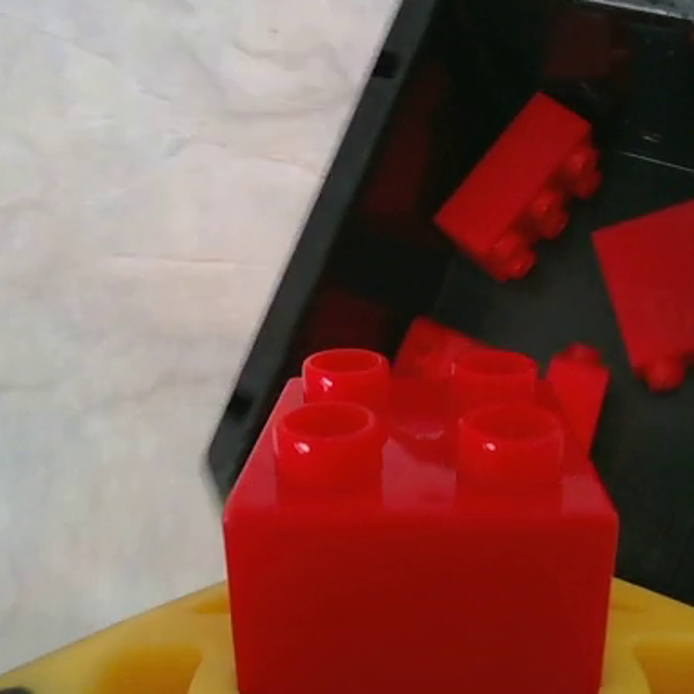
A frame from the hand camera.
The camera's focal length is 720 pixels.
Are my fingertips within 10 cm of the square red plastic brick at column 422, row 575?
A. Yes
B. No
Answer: A
